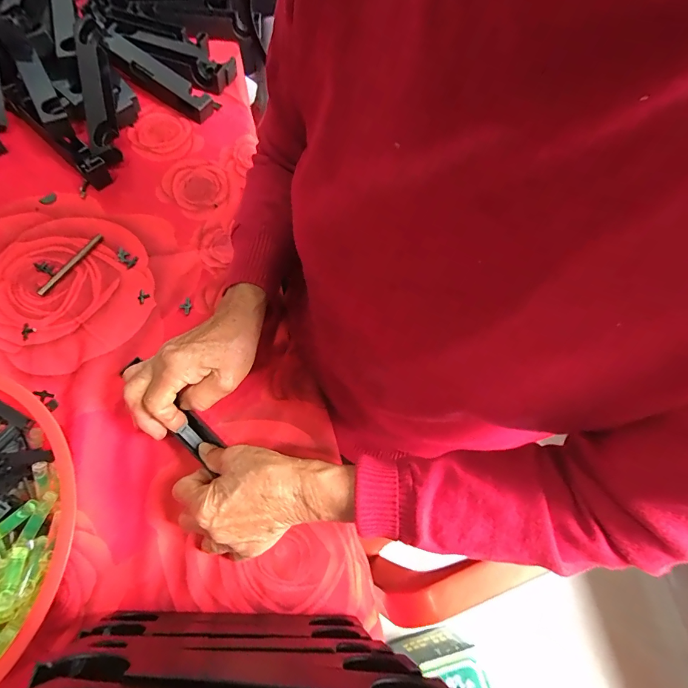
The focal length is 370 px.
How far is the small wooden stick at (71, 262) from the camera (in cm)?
41.8
